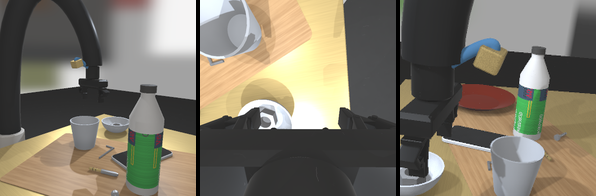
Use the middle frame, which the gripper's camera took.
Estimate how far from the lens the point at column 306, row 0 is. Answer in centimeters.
About 18.7 cm
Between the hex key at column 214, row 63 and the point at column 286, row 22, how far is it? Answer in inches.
About 5.9 in
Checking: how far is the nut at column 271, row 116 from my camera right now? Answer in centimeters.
About 22.6 cm
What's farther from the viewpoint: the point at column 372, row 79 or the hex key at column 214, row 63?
The point at column 372, row 79
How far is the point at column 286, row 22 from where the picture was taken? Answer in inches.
About 7.7 in
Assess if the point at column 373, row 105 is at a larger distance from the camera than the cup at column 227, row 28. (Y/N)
Y
